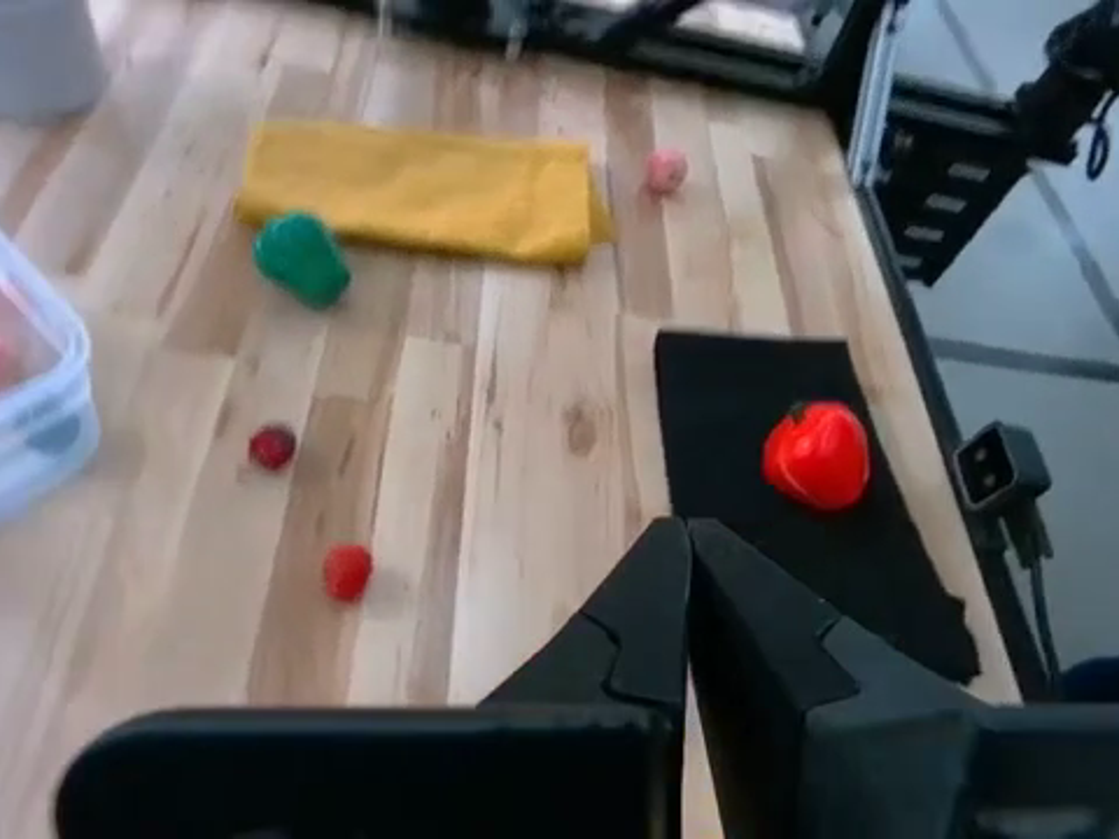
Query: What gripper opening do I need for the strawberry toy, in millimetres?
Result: roughly 62 mm
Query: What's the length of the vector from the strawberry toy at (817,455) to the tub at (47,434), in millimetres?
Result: roughly 370 mm
